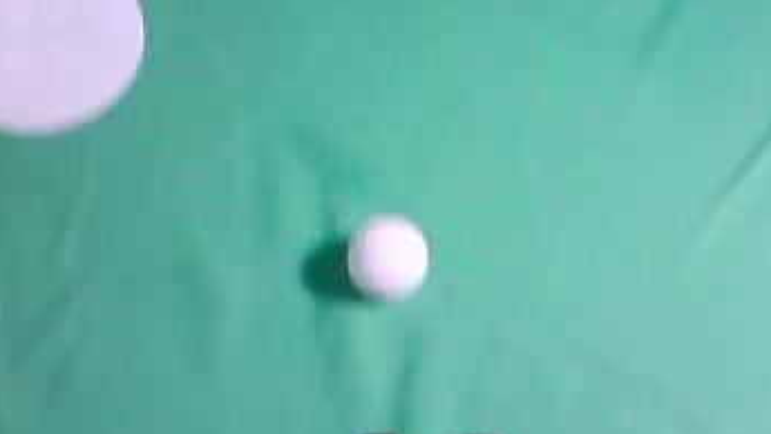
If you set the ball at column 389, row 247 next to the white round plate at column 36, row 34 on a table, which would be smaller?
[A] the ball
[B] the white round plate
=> [A]
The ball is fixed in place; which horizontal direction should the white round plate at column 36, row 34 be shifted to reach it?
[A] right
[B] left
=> [A]
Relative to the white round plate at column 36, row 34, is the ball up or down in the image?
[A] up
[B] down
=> [B]
